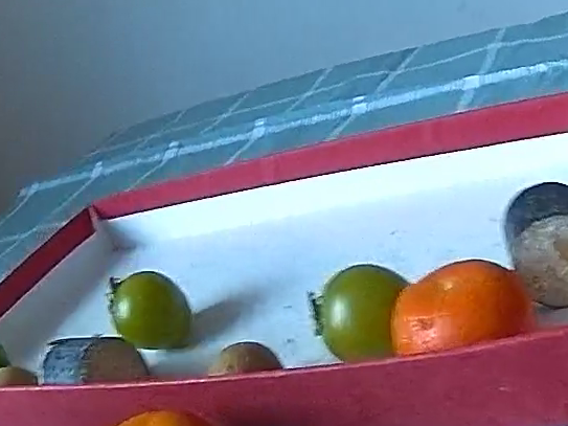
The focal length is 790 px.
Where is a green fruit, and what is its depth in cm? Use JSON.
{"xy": [150, 311], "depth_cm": 30.6}
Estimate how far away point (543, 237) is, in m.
0.253
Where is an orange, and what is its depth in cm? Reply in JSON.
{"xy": [470, 301], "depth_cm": 22.8}
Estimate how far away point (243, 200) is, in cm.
42.1
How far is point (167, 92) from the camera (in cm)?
96.8
